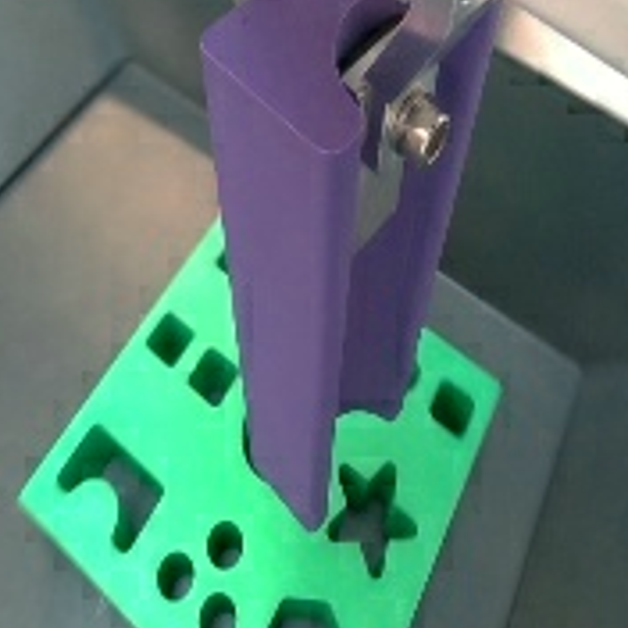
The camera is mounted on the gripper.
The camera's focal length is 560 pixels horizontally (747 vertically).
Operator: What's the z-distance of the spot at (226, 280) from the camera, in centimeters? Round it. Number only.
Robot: 41
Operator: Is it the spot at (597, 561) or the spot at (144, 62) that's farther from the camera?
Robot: spot at (144, 62)
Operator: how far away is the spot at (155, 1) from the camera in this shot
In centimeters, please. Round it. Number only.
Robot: 51
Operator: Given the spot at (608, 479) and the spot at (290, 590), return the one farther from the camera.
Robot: spot at (608, 479)
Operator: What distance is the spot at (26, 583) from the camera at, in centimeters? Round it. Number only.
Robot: 37
